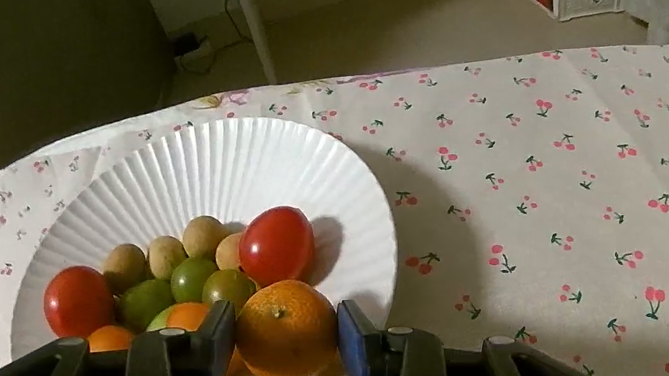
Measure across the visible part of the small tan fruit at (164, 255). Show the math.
True size ≈ 2.3 cm
Edge pixels: (151, 273), (177, 239)
Size in the image = √((177 - 151)² + (273 - 239)²) = 43 px
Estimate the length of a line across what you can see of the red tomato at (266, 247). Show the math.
True size ≈ 3.4 cm
Edge pixels: (239, 252), (314, 239)
Size in the image = √((314 - 239)² + (252 - 239)²) = 76 px
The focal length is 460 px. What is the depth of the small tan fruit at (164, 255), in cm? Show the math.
Depth = focal length × true size / size in the image = 460 × 2.3 / 43 = 24.6 cm
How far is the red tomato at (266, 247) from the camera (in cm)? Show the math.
Depth = focal length × true size / size in the image = 460 × 3.4 / 76 = 20.6 cm
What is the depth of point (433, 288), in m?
0.22
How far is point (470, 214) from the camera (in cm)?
24.4
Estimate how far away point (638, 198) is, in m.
0.21
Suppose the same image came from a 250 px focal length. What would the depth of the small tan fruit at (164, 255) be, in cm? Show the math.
Depth = focal length × true size / size in the image = 250 × 2.3 / 43 = 13.4 cm
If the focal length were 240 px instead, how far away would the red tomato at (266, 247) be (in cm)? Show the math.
Depth = focal length × true size / size in the image = 240 × 3.4 / 76 = 10.7 cm
